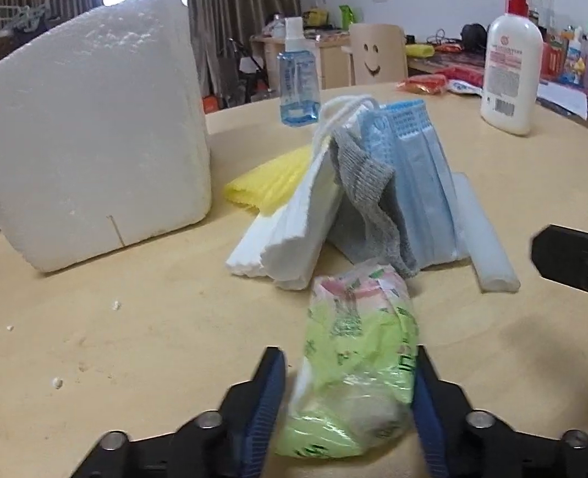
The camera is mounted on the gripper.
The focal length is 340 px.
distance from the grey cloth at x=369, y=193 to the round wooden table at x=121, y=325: 147 millimetres
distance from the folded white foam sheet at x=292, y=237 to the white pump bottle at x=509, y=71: 343 millimetres
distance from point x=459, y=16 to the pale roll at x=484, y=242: 1580 millimetres
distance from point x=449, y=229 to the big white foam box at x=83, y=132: 217 millimetres
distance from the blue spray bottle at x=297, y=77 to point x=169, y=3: 219 millimetres
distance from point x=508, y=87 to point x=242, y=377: 389 millimetres
